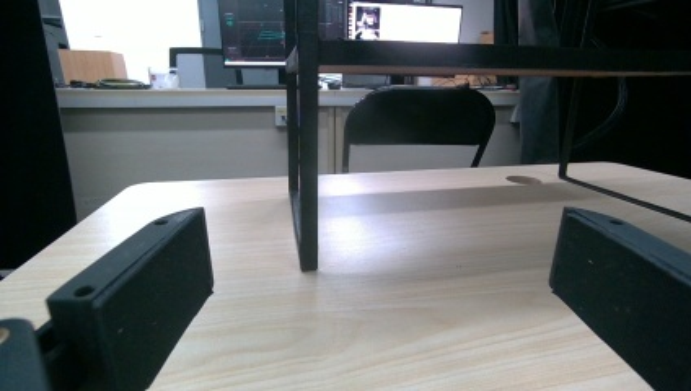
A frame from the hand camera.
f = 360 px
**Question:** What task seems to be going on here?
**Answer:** No clear task; the open gripper is holding nothing.

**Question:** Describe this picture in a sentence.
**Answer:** A gripper's two dark jaws are open over a light wood-grain table with a black-framed rack on it, with a folding chair and a desk with lit screens behind.

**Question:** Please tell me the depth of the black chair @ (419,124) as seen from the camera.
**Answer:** 0.880 m

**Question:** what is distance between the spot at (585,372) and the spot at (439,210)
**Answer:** 0.248 m

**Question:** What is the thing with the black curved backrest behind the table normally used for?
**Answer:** It is used for sitting on.

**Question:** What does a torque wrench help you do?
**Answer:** It helps you tighten a bolt or nut to a set torque.

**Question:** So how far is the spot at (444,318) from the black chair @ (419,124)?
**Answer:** 0.721 m

